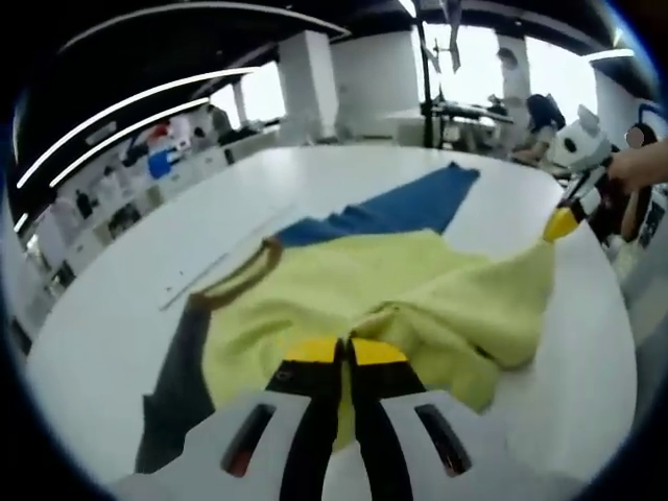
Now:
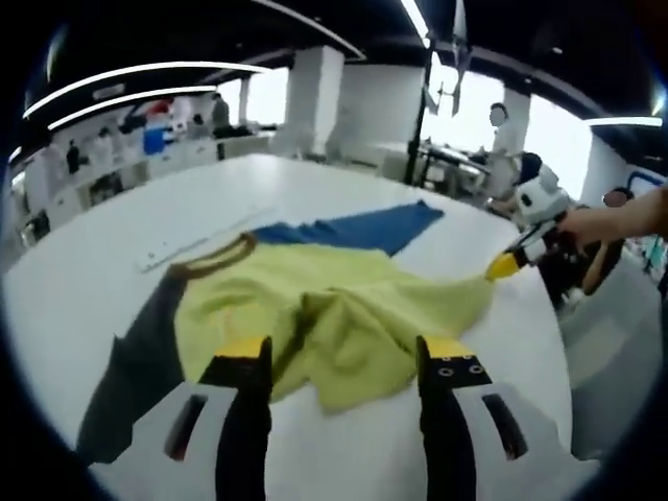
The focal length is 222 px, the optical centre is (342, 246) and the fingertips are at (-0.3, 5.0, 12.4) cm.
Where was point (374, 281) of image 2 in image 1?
[434, 275]
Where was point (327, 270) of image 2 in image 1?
[372, 266]
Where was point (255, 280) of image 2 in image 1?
[288, 299]
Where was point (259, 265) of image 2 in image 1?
[290, 277]
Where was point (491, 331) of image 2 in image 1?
[562, 306]
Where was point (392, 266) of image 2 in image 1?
[446, 245]
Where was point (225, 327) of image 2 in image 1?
[262, 366]
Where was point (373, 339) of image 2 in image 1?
[451, 357]
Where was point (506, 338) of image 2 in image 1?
[578, 310]
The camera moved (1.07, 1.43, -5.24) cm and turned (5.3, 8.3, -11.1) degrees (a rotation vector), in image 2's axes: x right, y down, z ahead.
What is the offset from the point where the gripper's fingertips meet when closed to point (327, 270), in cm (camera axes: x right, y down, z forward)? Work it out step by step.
In image 1: (372, 266)
Lens distortion: small
Corrected for the turn = (372, 266) rotated by (-5.3, -8.3, 11.1) degrees = (334, 289)
Parallax in y = 289 - 270 = 19 px
Pixels from centre = 289 - 246 = 43 px
Depth = (focal length * move down - pixels from centre * move ahead) / parallax = (222 * 1.43 - 43 * (-5.24)) / 19 = (317.46 - (-225.32)) / 19 = 542.78 / 19 = 28.6 cm
Right of the camera = (x - centre x) * depth / focal length = (327 - 342) * 28.6 / 222 = -1.9 cm
Down from the camera = (y - centre y) * depth / focal length = (270 - 246) * 28.6 / 222 = 3.1 cm
From the fingertips = (right, down, depth) - fingertips = (-1.9, 3.1, 28.6) - (-0.3, 5.0, 12.4) = (-1.6, -1.9, 16.2) cm
Is that point where the fingertips would close? no
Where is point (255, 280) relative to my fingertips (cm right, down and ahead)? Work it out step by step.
In image 1: (288, 299)
Lens distortion: small
Corrected for the turn = (288, 299) rotated by (-5.3, -8.3, 11.1) degrees = (238, 309)
Parallax in y = 309 - 280 = 29 px
Pixels from centre = 309 - 246 = 63 px
Depth = (focal length * move down - pixels from centre * move ahead) / parallax = (222 * 1.43 - 63 * (-5.24)) / 29 = (317.46 - (-330.12)) / 29 = 647.58 / 29 = 22.3 cm
Right of the camera ~ -9.4 cm
Down from the camera ~ 3.6 cm
From the fingertips = (right, down, depth) - fingertips = (-9.4, 3.6, 22.3) - (-0.3, 5.0, 12.4) = (-9.1, -1.4, 9.9) cm
Is that point where the fingertips would close? no
